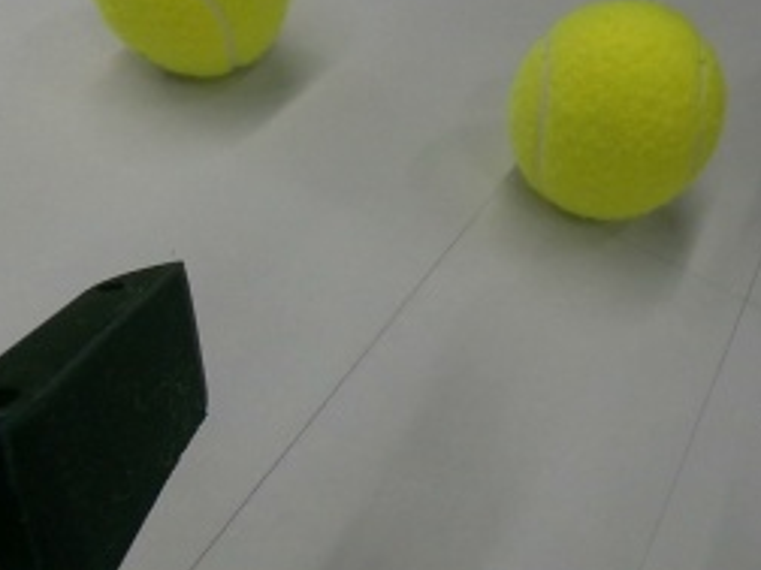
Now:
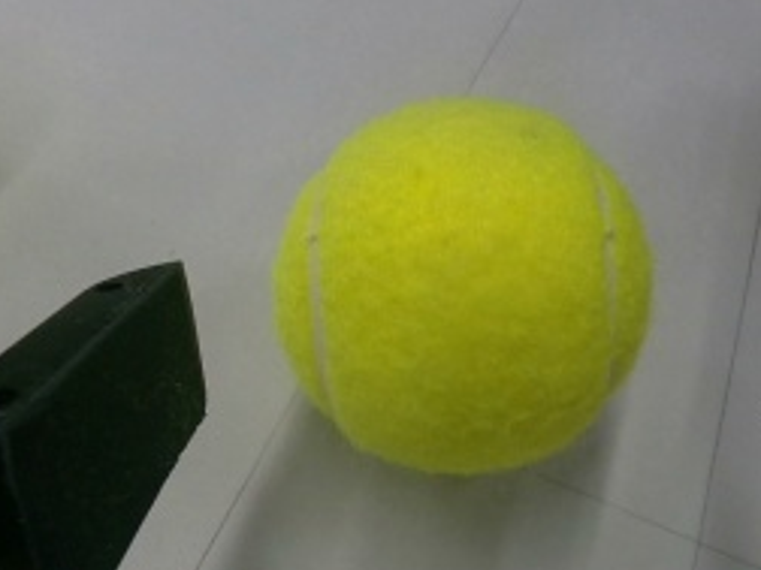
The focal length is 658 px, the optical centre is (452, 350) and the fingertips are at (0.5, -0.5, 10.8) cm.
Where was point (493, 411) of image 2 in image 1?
[624, 171]
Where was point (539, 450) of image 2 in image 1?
[648, 202]
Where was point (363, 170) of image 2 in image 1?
[577, 20]
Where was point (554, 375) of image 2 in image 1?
[664, 145]
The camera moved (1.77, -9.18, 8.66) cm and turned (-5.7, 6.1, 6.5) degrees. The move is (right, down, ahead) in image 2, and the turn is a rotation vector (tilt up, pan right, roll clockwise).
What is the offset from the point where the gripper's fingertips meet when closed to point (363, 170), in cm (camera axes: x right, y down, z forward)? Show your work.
Match in image 1: (577, 20)
Lens distortion: small
With the camera's turn undone = (577, 20) rotated by (5.7, -6.1, -6.5) degrees = (467, -71)
Parallax in y = -71 - 170 = -241 px
Pixels from centre = -71 - 350 = -421 px
Depth = (focal length × move down - pixels from centre × move ahead) / parallax = (658 × (-9.18) - (-421) × 8.66) / (-241) = (-6040.44 - (-3645.86)) / (-241) = -2394.58 / (-241) = 9.9 cm
Right of the camera = (x - centre x) × depth / focal length = (363 - 452) × 9.9 / 658 = -1.3 cm
Down from the camera = (y - centre y) × depth / focal length = (170 - 350) × 9.9 / 658 = -2.7 cm
From the fingertips = (right, down, depth) - fingertips = (-1.3, -2.7, 9.9) - (0.5, -0.5, 10.8) = (-1.8, -2.2, -0.9) cm
Would closing now pinch that exact spot? no
